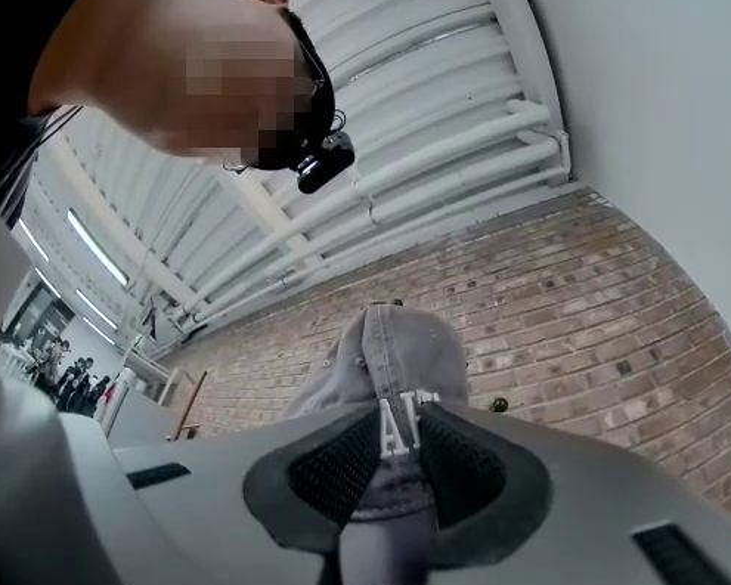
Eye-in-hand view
**Estimate the camera's range to the point at (198, 207). No need to be exact. Don't use digits.**
one thousand seven hundred twenty-seven millimetres

**In this picture, how far from the camera is the point at (390, 178)? No need to be exact. Don't use digits.**
nine hundred ninety-seven millimetres

**Camera-to-point at (234, 339) range? No need to be exact. Don't use digits.**
one thousand eight hundred eighty-two millimetres

**I want to know how far the point at (516, 117) is from the camera. No need to be exact. Don't use digits.**
six hundred seventy-six millimetres

**Does the camera see the point at (374, 167) at a greater distance than the point at (579, 142)?**
yes

**Find the depth of the point at (467, 154). No need to be exact. Don't use digits.**
one thousand one hundred forty-four millimetres

**What distance is there between the point at (467, 154) and the point at (374, 167)? No need to be exact. Don't use digits.**
six hundred millimetres

